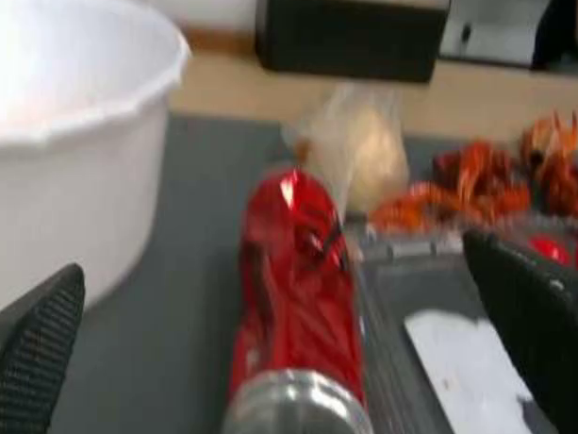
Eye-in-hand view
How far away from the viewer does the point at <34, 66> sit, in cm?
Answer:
34.8 centimeters
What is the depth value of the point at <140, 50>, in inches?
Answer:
13.1 inches
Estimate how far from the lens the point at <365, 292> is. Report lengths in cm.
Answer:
31.3 centimeters
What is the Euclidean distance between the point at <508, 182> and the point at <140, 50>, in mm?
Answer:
318 millimeters
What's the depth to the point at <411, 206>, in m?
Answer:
0.364 meters
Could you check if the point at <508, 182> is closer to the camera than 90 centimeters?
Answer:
yep
